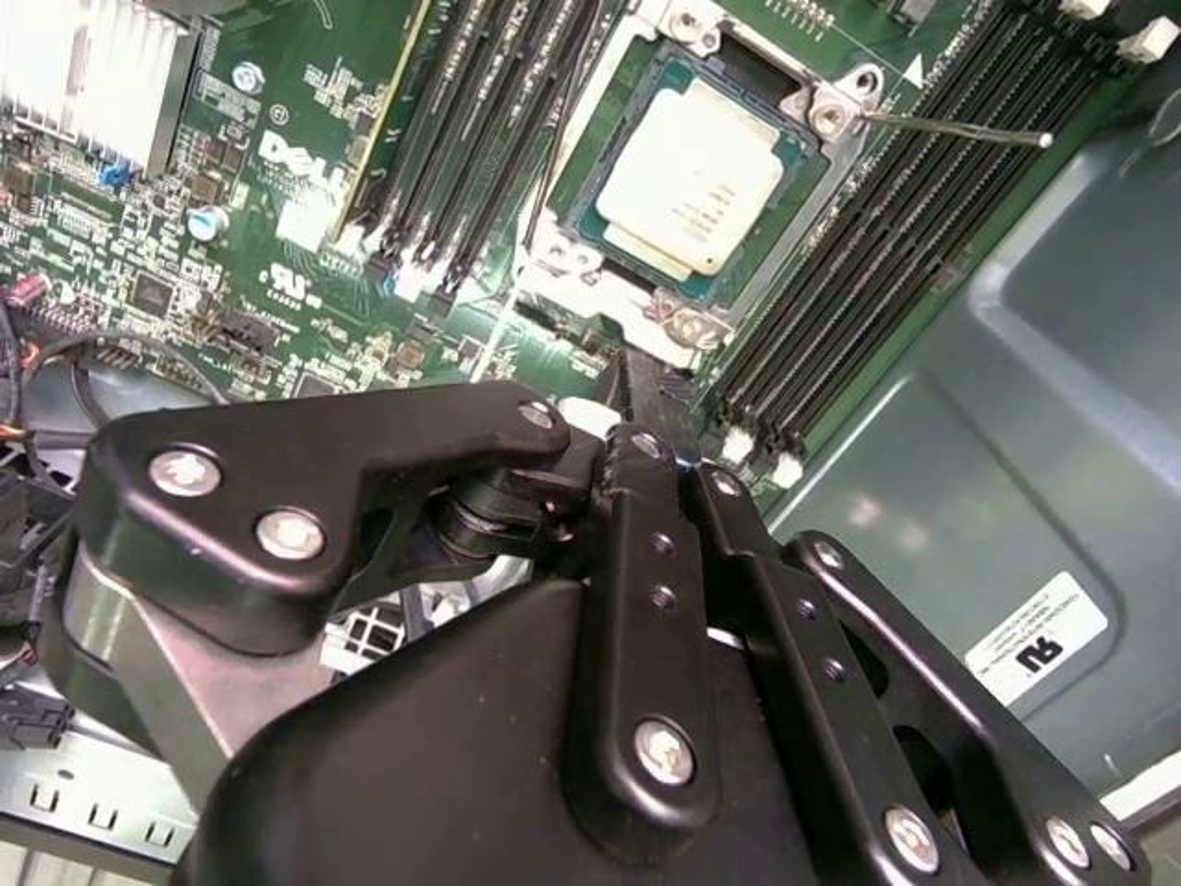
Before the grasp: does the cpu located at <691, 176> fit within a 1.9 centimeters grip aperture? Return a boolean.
False
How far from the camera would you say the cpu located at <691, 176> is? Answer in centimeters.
The cpu located at <691, 176> sits about 20.4 centimeters away.
